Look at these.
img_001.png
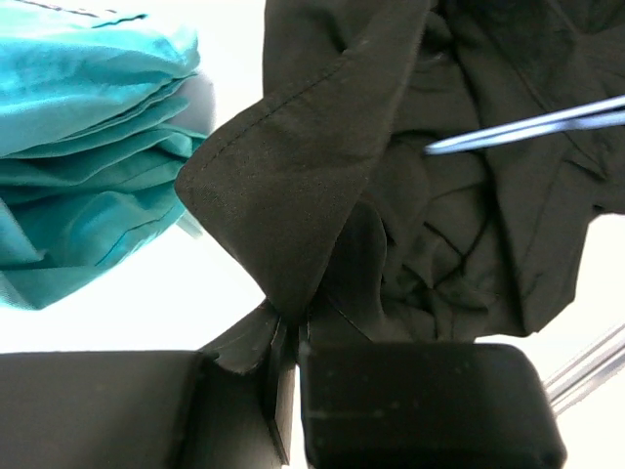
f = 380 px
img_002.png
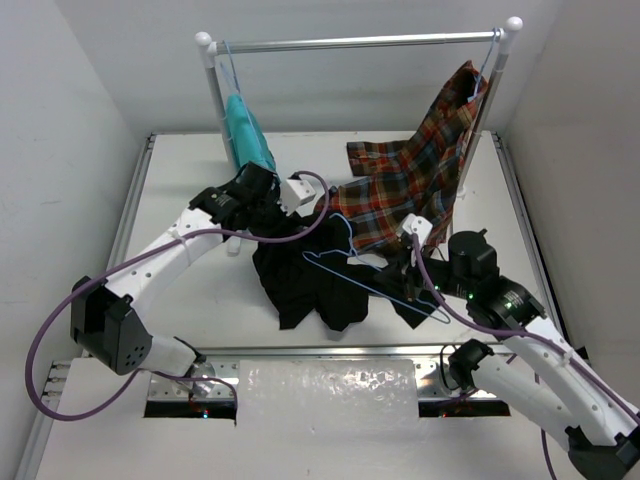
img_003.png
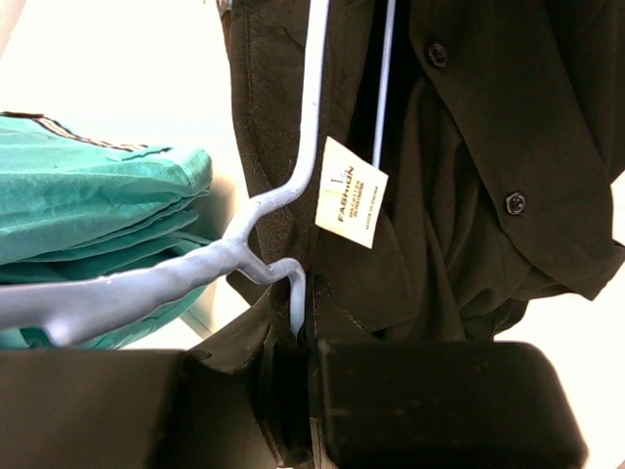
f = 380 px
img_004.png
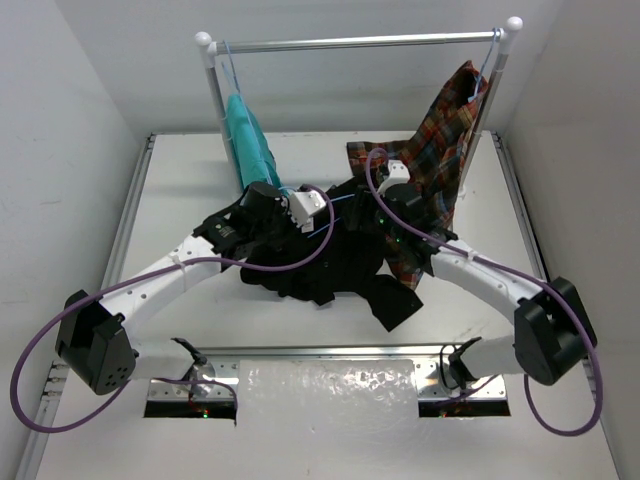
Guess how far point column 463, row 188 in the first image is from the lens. 0.239 metres
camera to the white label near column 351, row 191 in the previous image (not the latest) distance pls 0.135 metres
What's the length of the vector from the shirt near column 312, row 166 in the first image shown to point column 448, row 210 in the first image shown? 0.139 metres
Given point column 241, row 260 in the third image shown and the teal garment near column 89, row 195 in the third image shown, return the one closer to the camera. point column 241, row 260 in the third image shown
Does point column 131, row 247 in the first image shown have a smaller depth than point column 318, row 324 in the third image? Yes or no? no
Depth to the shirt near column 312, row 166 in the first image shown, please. 0.133 metres
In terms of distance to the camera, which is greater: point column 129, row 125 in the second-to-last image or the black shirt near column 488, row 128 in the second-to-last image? point column 129, row 125 in the second-to-last image
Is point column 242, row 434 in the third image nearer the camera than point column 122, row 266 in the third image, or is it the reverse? point column 242, row 434 in the third image
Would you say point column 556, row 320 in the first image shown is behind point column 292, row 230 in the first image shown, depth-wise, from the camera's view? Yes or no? yes
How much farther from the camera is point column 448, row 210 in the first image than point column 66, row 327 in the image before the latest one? 0.175 metres
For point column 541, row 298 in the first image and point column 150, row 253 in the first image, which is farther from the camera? point column 150, row 253 in the first image
